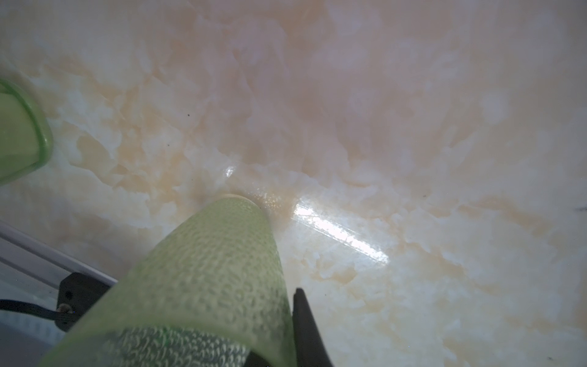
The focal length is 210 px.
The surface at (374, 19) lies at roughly 10.5 centimetres from the camera.
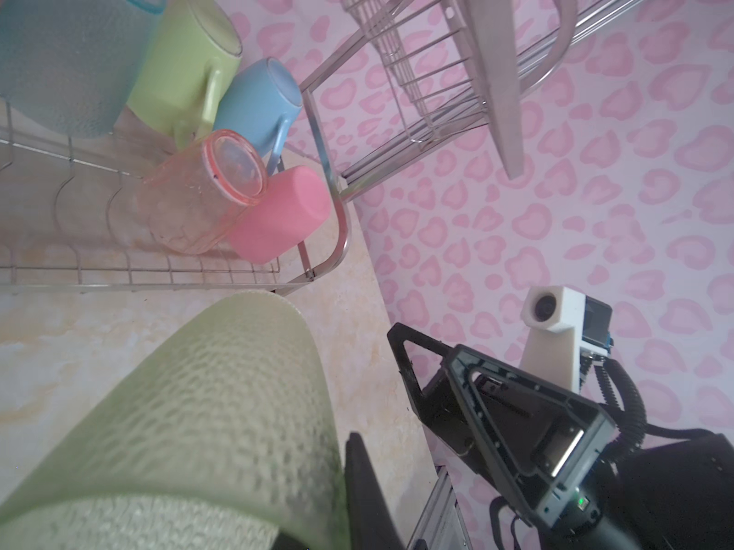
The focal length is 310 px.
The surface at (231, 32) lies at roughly 27.7 centimetres from the camera.
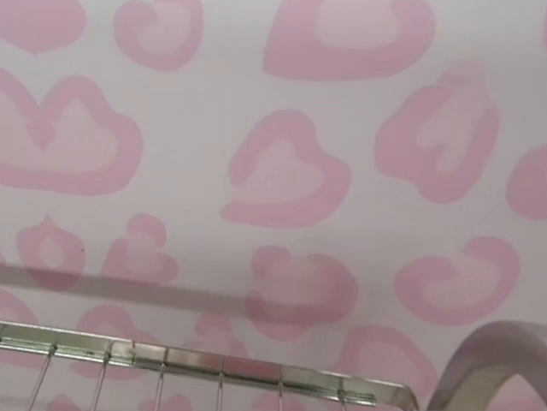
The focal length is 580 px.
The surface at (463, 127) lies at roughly 27.6 centimetres from the camera.
